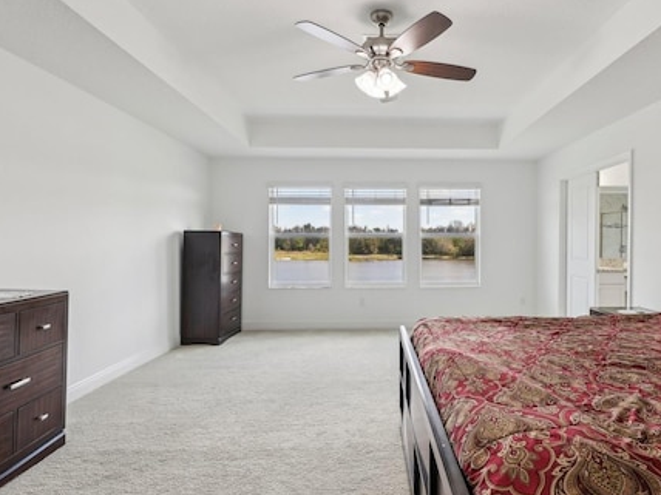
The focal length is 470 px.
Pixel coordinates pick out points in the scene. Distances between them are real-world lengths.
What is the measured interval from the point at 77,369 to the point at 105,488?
1713 mm

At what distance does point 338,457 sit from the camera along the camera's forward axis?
8.83 ft

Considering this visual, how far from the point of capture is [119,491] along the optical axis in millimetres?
2474

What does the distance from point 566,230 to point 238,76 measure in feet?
13.9

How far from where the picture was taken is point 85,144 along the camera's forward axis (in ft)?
13.3

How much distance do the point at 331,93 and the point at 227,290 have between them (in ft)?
8.96

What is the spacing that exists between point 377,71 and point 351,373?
105 inches

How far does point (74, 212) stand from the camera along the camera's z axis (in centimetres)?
391

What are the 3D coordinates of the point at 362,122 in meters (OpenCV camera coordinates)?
(0.42, -1.57, 5.90)

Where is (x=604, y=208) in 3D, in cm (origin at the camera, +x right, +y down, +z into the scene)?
(353, -50, 565)

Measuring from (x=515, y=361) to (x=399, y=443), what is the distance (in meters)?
1.20

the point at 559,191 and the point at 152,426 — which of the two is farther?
the point at 559,191

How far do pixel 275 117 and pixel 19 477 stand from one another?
14.2 feet

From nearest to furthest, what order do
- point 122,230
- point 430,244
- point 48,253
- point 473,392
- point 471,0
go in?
1. point 473,392
2. point 471,0
3. point 48,253
4. point 122,230
5. point 430,244

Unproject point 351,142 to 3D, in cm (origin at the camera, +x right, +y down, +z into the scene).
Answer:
(29, -133, 595)

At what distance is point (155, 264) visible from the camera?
5.25 metres

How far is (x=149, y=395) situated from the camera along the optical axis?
395cm

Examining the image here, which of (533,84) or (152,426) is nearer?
(152,426)

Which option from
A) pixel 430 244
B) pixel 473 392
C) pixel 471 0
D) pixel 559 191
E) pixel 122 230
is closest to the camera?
pixel 473 392

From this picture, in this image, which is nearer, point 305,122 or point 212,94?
point 212,94

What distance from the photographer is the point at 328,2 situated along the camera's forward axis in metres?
2.97

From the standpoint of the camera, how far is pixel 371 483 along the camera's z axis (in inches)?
93.7

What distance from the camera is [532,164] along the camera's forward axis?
6.51 metres
